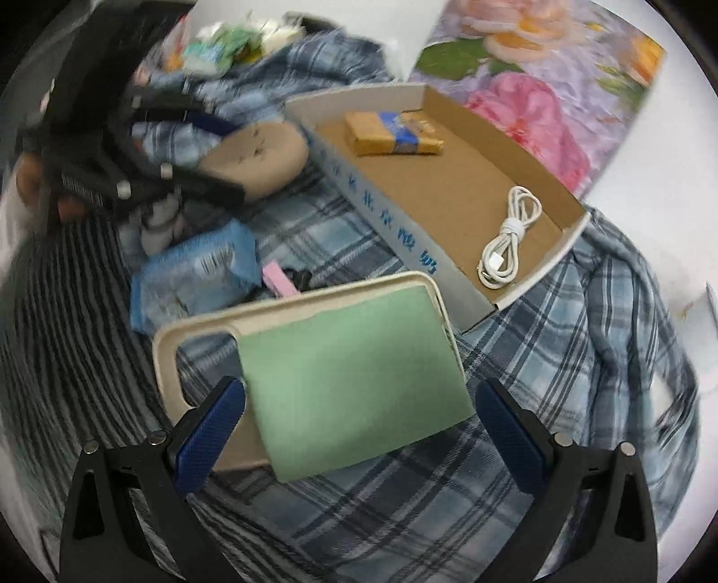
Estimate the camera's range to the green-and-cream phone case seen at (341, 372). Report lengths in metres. 0.116 metres
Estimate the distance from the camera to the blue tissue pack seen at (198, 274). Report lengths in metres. 0.122 metres
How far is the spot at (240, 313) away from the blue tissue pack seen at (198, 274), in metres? 0.032 metres
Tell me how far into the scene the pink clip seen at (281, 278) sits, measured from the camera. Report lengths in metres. 0.136 metres
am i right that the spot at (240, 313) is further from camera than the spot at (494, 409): Yes
